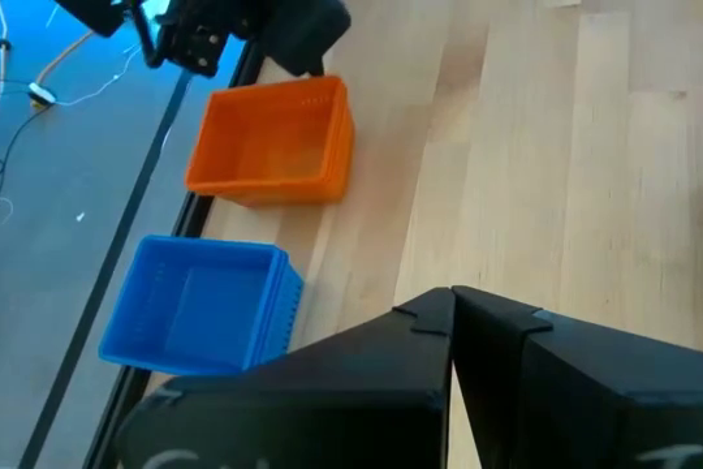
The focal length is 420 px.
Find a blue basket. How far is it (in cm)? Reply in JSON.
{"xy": [203, 317], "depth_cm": 41.1}
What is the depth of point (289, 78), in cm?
54.4
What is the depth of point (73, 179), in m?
1.895
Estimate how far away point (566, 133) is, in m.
0.403
